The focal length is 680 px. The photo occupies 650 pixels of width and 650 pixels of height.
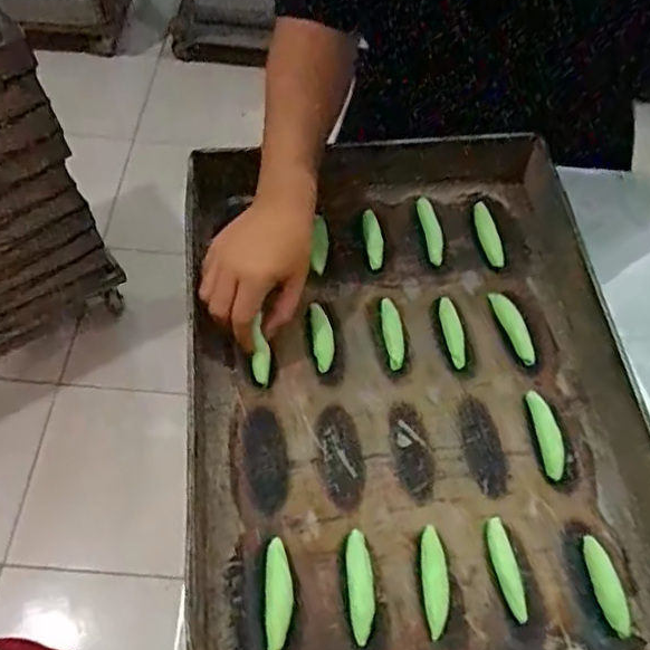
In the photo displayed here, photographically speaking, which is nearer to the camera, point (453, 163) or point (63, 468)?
point (453, 163)

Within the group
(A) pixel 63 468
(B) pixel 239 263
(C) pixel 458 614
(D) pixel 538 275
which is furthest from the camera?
(A) pixel 63 468

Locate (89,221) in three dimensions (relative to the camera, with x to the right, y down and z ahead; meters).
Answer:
(-0.449, -0.197, 1.303)

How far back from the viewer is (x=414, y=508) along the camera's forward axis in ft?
1.808

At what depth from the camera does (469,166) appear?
0.717m

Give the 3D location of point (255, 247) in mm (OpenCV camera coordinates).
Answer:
(-59, -66, 579)

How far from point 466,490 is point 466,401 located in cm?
8.2

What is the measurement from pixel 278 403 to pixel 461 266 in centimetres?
23.7

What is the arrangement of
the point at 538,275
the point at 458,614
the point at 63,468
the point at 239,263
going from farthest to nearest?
1. the point at 63,468
2. the point at 538,275
3. the point at 239,263
4. the point at 458,614

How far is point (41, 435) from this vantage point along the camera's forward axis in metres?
1.429

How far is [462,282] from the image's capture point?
0.674 meters

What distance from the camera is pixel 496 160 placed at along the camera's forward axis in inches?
28.17

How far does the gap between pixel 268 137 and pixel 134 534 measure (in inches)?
40.12

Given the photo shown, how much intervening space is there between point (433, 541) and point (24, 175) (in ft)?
3.052

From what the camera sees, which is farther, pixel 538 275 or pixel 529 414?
pixel 538 275

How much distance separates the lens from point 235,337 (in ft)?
1.897

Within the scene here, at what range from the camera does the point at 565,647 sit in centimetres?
49.5

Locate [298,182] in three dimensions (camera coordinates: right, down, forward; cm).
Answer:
(-2.3, -12.7, 60.9)

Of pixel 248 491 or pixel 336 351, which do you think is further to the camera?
pixel 336 351

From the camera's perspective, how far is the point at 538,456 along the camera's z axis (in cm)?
58.2

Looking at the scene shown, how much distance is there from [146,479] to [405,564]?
40.37 inches

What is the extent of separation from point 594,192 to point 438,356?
27.8 cm

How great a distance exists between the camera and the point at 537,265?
0.664 m
